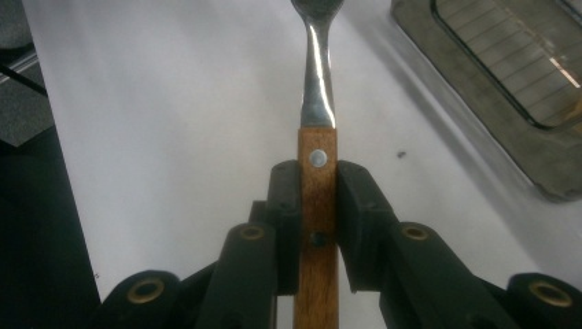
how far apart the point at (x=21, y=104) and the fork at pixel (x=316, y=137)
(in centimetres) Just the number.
142.1

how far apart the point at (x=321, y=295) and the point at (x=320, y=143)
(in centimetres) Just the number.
4.2

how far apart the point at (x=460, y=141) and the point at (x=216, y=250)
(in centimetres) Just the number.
15.1

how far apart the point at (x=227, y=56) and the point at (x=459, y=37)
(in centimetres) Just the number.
14.0

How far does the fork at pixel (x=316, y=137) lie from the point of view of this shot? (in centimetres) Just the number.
8.4

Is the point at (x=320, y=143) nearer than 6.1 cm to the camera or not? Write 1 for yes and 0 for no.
0

